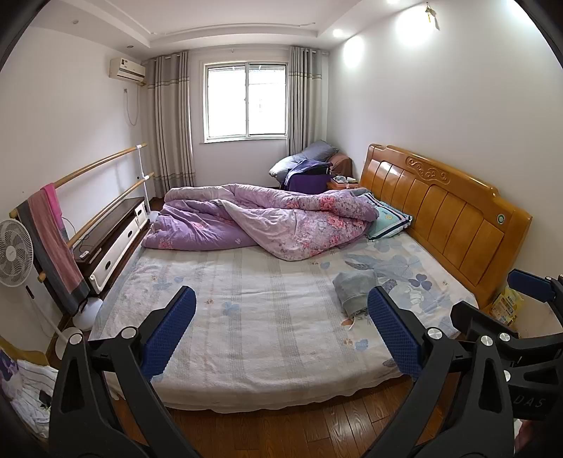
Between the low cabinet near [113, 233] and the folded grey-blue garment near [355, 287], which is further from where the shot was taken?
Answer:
The low cabinet.
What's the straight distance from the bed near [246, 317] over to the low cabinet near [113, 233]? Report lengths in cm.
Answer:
180.4 cm.
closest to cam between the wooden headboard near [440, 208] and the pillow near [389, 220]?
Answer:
The wooden headboard.
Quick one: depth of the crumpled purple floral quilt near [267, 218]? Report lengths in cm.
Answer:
136.8 cm.
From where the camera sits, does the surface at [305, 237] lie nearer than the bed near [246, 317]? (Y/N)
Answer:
N.
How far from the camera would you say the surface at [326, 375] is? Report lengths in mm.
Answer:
623 mm.
